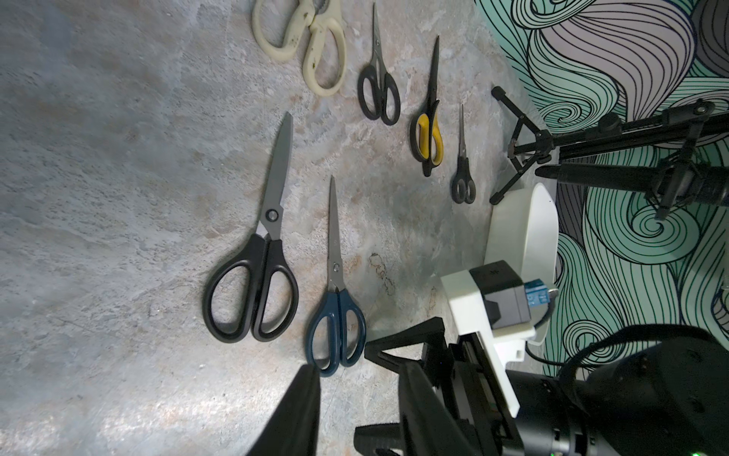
point (225, 368) camera distance: 7 inches.
point (573, 115) depth value: 26 inches.
more distant: point (509, 326) or point (281, 408): Point (509, 326).
camera-nearest of point (530, 387) and point (165, 159): Point (165, 159).
range to point (60, 428): 5 inches.
distance between point (573, 115) and point (225, 368): 35 inches.
